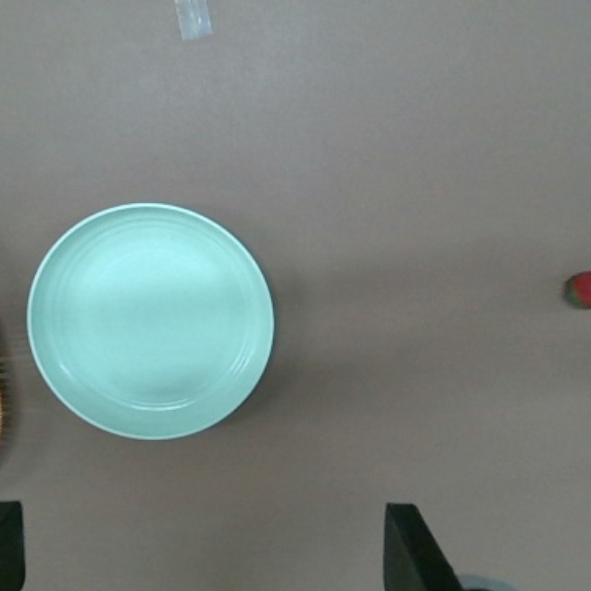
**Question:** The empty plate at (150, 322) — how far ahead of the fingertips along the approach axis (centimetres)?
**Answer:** 35.1 centimetres.

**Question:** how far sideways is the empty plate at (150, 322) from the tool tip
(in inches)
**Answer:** 2.7 inches left.

